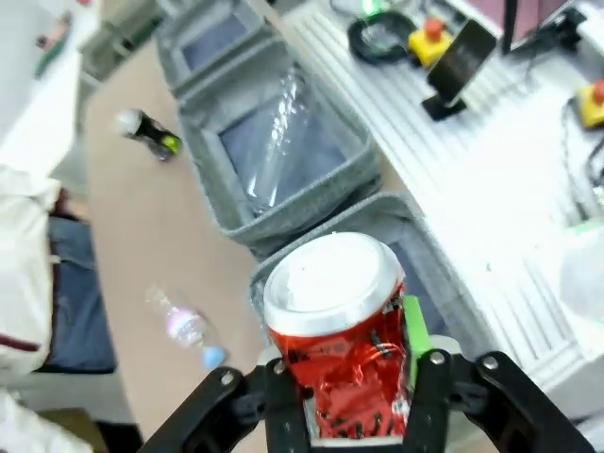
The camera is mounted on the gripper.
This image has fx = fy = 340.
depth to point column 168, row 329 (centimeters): 46
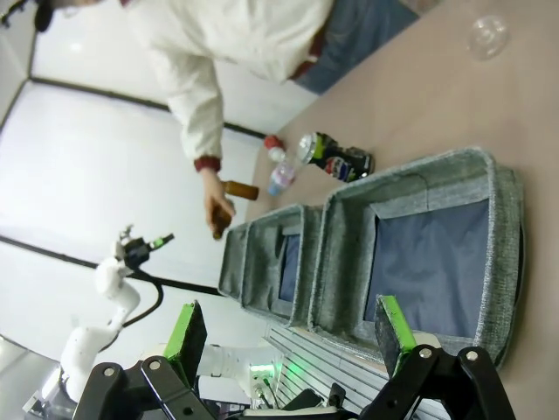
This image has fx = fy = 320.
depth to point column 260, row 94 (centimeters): 174
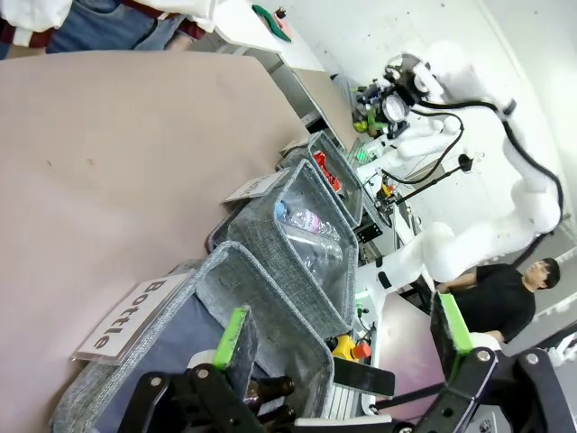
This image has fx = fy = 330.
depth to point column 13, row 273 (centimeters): 25
